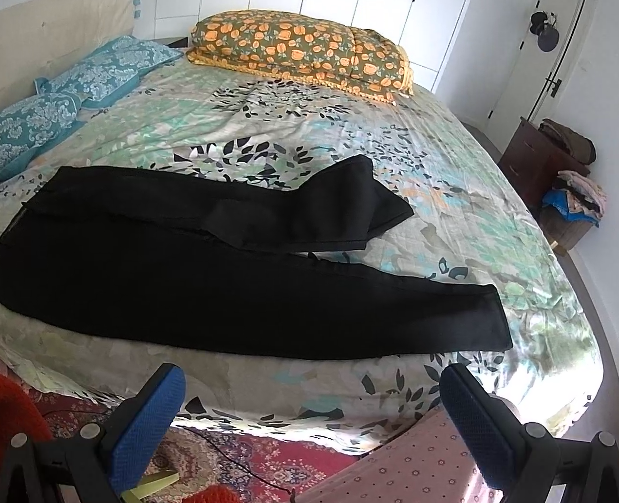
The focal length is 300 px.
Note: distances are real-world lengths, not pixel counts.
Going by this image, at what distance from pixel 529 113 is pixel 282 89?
249.4 centimetres

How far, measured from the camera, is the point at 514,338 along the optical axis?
1.310 ft

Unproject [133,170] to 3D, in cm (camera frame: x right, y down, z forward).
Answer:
(-37.5, -18.2, 54.2)

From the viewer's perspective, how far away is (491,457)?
0.196 ft

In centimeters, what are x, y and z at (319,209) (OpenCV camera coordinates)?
(1.5, -6.7, 46.6)

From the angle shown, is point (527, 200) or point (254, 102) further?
point (527, 200)

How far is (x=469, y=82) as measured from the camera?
2.401 metres

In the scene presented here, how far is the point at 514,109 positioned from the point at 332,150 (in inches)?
109.95

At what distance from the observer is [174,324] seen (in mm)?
328

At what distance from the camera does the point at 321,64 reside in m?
1.019

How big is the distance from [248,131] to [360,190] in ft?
1.354

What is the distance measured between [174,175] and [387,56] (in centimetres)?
95.3

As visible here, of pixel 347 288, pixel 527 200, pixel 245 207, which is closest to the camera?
pixel 347 288

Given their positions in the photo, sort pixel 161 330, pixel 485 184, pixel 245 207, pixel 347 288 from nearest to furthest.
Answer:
pixel 161 330 < pixel 347 288 < pixel 245 207 < pixel 485 184

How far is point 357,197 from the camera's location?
0.453 meters

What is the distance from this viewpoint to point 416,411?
31.6cm

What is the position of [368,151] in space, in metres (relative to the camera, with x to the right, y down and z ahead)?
(0.154, -0.265, 0.743)

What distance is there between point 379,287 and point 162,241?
0.332 m

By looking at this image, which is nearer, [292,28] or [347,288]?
[347,288]

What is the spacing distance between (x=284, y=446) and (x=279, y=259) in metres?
0.492

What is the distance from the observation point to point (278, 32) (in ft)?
3.103

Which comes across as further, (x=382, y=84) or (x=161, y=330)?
(x=382, y=84)

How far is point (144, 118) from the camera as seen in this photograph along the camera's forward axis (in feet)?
2.384
